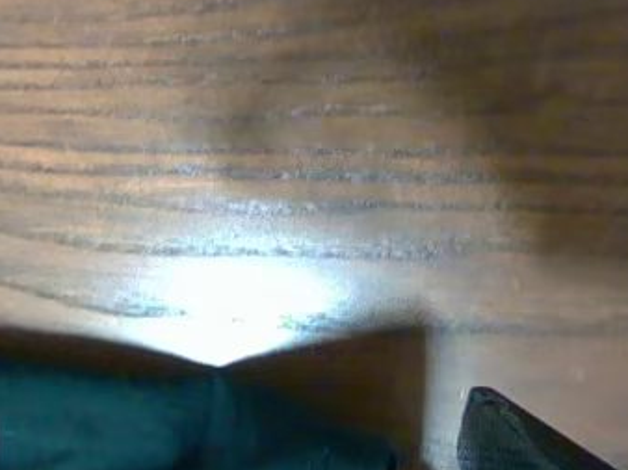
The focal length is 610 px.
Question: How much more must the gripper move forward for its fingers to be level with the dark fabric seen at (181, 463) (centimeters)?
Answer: 4.1

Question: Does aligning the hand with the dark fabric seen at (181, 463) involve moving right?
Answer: no

